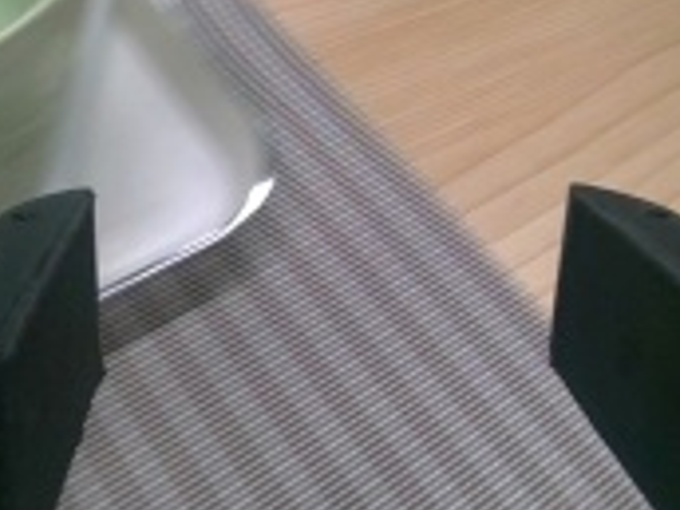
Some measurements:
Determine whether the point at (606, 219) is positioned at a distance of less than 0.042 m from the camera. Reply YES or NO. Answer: NO
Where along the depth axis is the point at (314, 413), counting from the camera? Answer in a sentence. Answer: The point at (314, 413) appears at a camera distance of 0.197 m.
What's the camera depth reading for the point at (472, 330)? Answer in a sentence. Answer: The camera is separated from the point at (472, 330) by 0.216 m.
